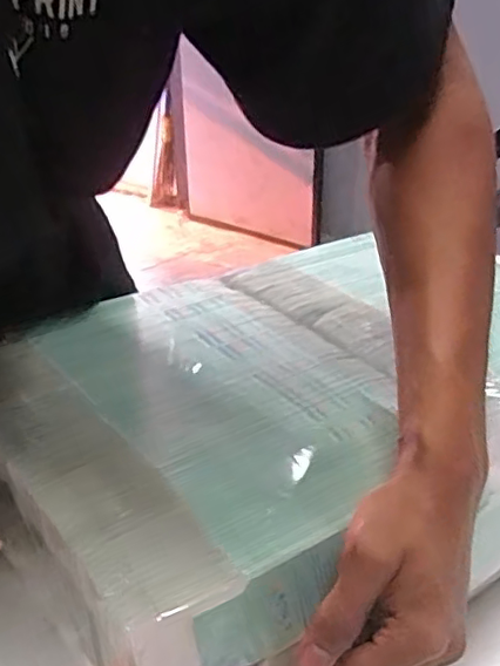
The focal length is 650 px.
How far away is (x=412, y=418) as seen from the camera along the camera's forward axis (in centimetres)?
33.4

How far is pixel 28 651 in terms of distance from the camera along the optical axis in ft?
1.517

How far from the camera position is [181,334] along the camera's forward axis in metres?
0.506

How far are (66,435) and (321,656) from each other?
0.195 metres

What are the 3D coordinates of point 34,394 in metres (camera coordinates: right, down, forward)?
(-0.136, 0.042, 0.431)

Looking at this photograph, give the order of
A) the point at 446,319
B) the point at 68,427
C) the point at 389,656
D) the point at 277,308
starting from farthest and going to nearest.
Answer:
1. the point at 277,308
2. the point at 68,427
3. the point at 446,319
4. the point at 389,656

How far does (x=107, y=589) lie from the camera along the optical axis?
296 millimetres

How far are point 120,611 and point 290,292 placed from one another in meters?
0.337

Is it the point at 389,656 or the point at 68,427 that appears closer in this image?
the point at 389,656

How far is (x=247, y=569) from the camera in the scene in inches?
12.00

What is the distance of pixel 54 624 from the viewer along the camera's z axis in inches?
19.05

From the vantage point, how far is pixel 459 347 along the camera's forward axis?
340mm

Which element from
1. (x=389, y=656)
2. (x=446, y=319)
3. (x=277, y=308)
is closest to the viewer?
(x=389, y=656)

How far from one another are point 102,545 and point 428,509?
0.521 ft

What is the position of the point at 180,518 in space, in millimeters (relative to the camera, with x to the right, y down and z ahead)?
(-34, 96, 327)

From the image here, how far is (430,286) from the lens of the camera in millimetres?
351

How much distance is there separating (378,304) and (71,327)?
24.5 cm

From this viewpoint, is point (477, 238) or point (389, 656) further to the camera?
point (477, 238)

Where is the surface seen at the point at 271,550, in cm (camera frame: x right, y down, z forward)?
(1.1, 10.9, 31.5)

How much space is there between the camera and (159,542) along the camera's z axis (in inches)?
12.37

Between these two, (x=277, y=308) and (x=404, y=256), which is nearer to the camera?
(x=404, y=256)

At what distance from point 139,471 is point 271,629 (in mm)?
111

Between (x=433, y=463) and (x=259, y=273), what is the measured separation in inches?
13.19
